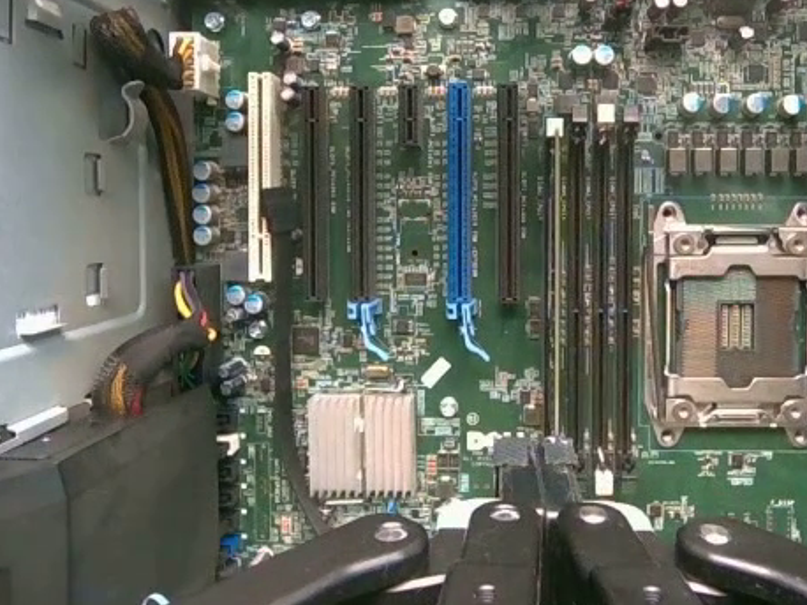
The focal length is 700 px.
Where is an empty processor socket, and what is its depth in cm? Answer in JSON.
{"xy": [735, 316], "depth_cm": 29.0}
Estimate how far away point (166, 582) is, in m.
0.235
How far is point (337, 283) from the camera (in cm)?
29.8
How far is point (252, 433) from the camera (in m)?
0.302
